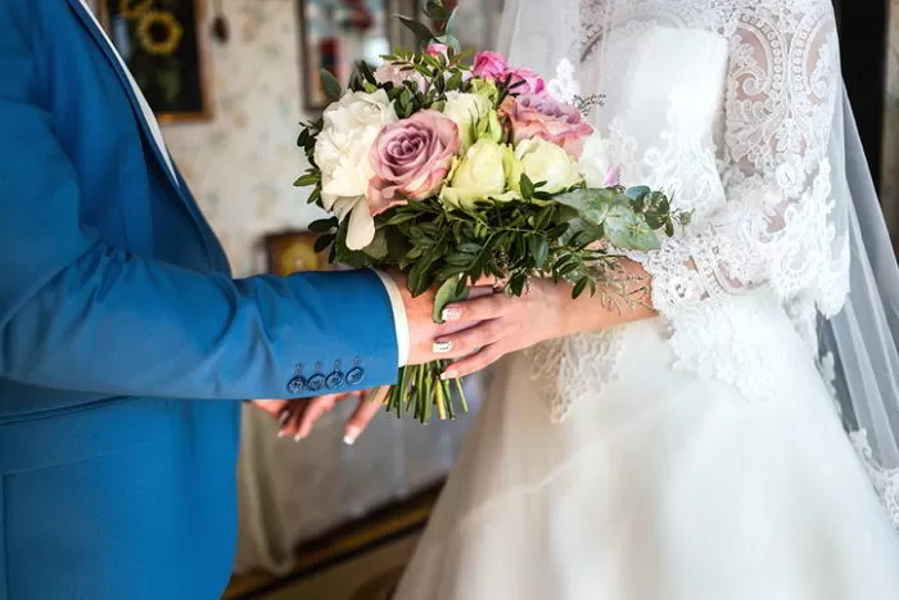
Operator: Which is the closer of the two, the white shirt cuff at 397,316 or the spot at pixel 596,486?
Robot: white shirt cuff at 397,316
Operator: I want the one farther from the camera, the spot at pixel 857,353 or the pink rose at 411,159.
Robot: spot at pixel 857,353
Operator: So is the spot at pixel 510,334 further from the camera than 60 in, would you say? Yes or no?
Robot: no
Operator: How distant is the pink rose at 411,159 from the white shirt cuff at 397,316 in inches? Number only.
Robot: 5.4
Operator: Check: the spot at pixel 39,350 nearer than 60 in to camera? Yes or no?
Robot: yes
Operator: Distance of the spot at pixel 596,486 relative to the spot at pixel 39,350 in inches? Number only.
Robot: 21.4
